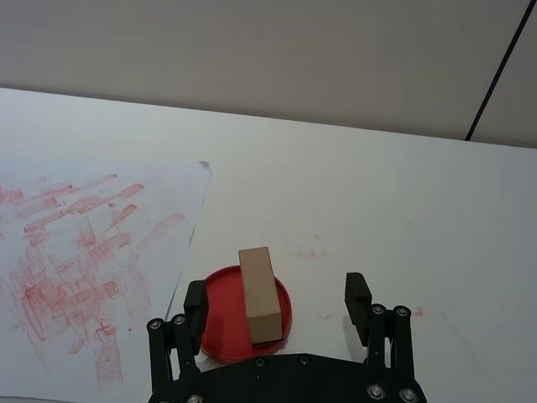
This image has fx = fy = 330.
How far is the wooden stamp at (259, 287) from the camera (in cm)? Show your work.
True span ≈ 5.4 cm
Edge pixels: (253, 248), (268, 342)
Apparent span = √((268 - 253)² + (342 - 248)²) = 95 px
Depth = focal length × true span / apparent span = 330 × 5.4 / 95 = 18.8 cm
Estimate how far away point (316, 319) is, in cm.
21.0
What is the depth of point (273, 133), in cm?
35.1
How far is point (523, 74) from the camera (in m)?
0.288
